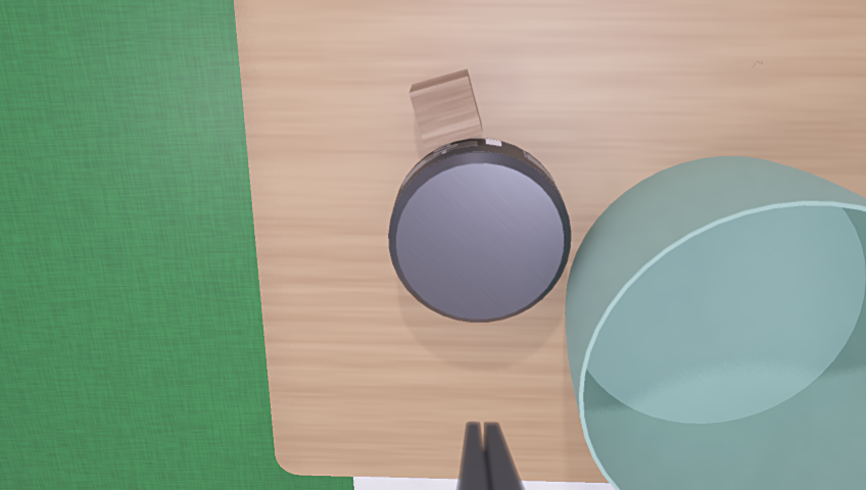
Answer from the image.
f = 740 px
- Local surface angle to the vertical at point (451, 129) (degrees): 90
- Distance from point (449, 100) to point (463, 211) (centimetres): 5
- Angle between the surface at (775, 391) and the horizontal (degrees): 0
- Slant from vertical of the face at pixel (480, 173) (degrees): 90
